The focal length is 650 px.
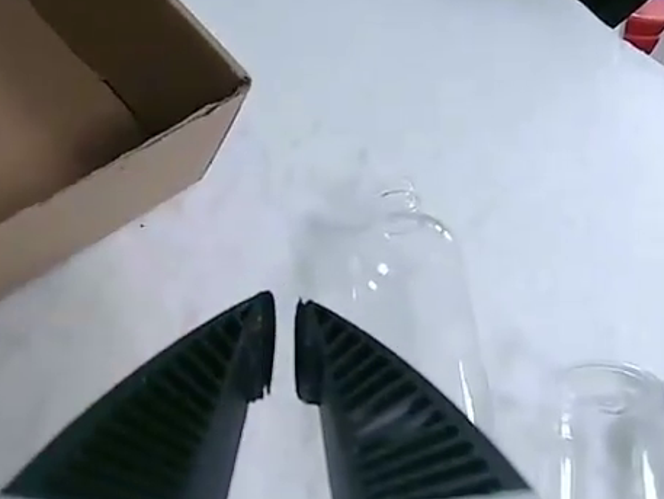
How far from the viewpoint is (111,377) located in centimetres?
18.5

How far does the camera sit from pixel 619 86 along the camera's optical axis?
39.9 centimetres

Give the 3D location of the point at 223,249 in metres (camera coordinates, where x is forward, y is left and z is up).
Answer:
(0.222, 0.037, 0.000)

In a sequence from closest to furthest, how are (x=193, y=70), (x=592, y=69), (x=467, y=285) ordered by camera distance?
(x=193, y=70) < (x=467, y=285) < (x=592, y=69)

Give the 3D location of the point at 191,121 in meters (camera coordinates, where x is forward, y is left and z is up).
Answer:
(0.176, 0.038, 0.035)

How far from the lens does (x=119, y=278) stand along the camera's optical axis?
0.657ft

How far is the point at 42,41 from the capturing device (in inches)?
9.14

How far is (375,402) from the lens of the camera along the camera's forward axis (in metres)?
0.105

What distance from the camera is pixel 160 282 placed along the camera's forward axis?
0.206m

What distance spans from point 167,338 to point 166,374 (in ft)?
0.294

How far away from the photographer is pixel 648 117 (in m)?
0.395

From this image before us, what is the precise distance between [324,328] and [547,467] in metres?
0.145

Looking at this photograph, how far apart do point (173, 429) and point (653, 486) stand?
0.716ft

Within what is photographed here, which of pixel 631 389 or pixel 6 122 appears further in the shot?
pixel 631 389

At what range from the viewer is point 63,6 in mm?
228

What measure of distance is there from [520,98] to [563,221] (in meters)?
0.078

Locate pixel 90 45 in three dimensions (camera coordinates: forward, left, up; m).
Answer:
(0.229, 0.085, 0.072)

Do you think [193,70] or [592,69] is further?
[592,69]

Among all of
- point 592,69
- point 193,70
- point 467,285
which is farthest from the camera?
point 592,69

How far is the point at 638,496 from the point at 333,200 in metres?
0.156

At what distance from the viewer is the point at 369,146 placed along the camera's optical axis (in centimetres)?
28.0

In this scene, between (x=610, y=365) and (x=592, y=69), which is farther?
(x=592, y=69)

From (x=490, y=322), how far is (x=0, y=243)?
17.8cm
